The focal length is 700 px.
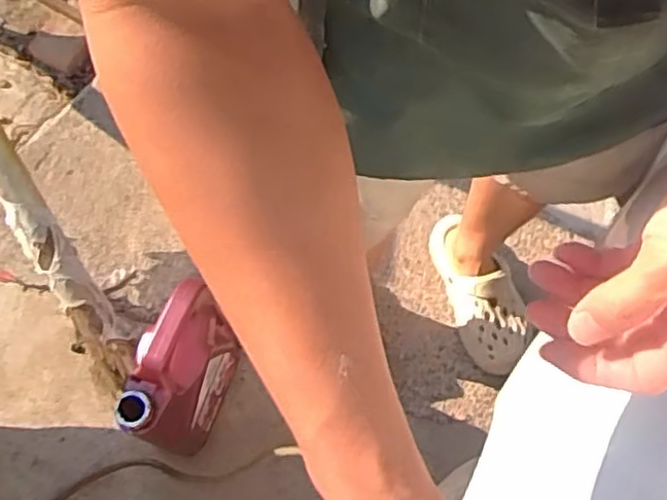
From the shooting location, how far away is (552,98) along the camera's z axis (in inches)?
19.45

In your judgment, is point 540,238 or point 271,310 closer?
point 271,310

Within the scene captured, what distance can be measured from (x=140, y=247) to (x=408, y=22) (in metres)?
0.91

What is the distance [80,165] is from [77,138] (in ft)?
0.18

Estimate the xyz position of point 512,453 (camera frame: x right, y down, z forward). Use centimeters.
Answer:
(20.0, 22.8, 78.8)

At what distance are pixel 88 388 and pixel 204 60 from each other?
1.03 meters

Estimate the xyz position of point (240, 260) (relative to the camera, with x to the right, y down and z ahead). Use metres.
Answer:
(-0.037, 0.004, 0.282)

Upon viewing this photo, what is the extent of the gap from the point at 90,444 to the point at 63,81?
75.1 centimetres

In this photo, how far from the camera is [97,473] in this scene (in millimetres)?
1129

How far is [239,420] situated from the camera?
1.12 m

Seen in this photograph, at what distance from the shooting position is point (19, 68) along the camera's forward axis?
58.96 inches

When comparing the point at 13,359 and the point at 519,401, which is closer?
the point at 519,401

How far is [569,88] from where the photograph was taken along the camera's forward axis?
470 millimetres

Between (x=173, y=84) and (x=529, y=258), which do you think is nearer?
(x=173, y=84)

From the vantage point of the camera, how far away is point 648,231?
0.29 meters

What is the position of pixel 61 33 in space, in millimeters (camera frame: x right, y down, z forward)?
(-572, -456, 1478)

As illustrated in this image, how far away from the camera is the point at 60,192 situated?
1285mm

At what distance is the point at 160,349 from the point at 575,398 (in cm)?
51.1

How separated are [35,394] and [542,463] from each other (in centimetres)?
84.4

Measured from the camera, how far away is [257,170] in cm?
27.4

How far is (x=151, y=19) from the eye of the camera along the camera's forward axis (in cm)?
26.3

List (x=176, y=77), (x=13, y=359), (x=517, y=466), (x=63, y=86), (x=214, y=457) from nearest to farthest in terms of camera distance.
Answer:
(x=176, y=77) < (x=517, y=466) < (x=214, y=457) < (x=13, y=359) < (x=63, y=86)

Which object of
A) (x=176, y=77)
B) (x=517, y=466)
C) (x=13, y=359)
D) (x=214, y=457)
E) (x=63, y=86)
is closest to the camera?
(x=176, y=77)
